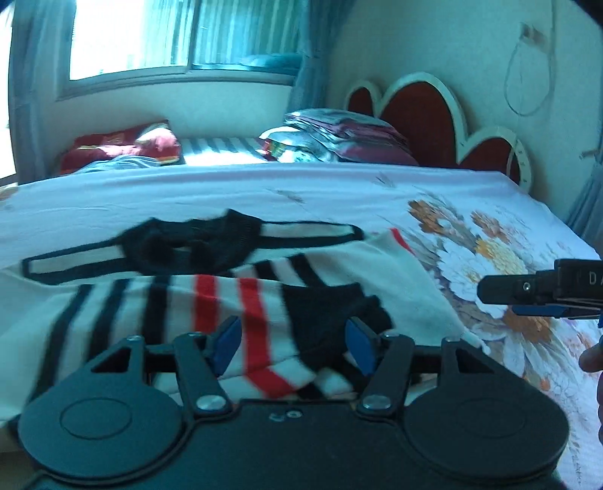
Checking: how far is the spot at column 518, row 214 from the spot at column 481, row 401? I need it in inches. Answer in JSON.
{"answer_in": 30.4}

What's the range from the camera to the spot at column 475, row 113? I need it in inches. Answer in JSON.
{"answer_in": 42.5}

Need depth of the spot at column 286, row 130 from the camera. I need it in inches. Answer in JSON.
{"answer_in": 52.5}

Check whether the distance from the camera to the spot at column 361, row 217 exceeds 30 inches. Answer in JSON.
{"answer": false}

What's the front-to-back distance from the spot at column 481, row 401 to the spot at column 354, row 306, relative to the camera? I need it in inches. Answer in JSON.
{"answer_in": 7.2}

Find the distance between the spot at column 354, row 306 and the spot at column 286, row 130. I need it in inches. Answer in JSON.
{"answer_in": 51.0}

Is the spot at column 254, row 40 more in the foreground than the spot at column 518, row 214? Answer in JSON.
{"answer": false}

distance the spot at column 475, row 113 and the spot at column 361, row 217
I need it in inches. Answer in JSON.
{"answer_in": 49.4}

